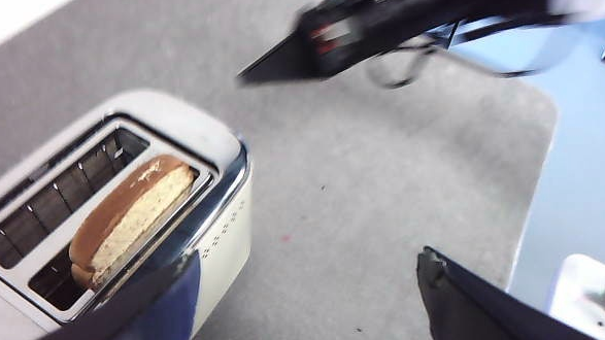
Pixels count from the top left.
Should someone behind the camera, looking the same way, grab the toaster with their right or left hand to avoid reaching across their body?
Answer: left
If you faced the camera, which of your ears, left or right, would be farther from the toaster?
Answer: left
